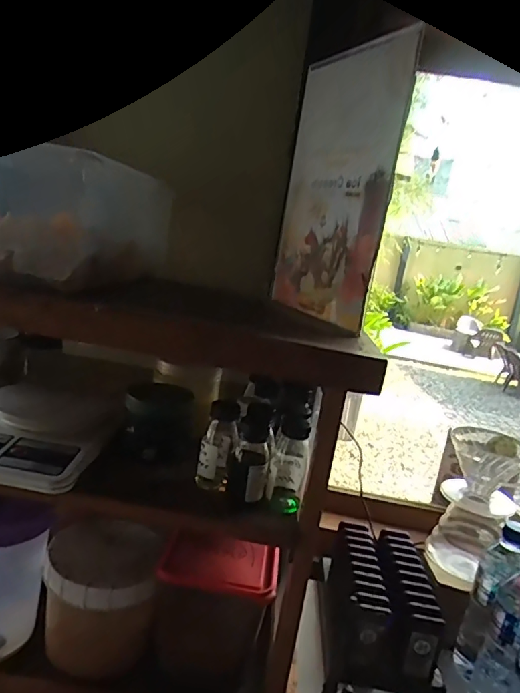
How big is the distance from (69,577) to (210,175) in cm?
58.5

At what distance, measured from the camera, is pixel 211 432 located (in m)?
0.55

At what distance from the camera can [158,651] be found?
22.79 inches

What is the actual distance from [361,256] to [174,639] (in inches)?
18.87

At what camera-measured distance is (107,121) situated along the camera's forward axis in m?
0.78

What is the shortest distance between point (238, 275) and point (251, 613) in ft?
1.64

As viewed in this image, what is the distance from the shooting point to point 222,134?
2.473ft

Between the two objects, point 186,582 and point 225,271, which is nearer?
point 186,582

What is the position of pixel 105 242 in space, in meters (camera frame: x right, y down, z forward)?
(-0.159, -0.108, 0.529)

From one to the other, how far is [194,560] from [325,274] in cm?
35.5

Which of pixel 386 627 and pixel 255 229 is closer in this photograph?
pixel 386 627

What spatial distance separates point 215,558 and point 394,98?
0.52 m

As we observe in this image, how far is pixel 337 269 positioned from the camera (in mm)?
570

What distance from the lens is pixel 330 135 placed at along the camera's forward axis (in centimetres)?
58.3

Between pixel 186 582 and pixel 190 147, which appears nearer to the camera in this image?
pixel 186 582

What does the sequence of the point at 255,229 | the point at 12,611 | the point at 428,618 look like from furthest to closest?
1. the point at 255,229
2. the point at 428,618
3. the point at 12,611

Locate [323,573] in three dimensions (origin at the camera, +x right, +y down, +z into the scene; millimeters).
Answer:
(104, 376, 845)

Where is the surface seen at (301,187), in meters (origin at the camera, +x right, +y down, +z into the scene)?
(0.052, -0.196, 0.632)

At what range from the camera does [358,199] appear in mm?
534

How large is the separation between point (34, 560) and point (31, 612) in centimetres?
5.7

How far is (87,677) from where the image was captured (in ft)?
1.84

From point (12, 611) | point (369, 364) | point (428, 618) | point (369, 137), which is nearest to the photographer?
point (369, 364)

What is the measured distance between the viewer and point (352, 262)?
0.54 metres
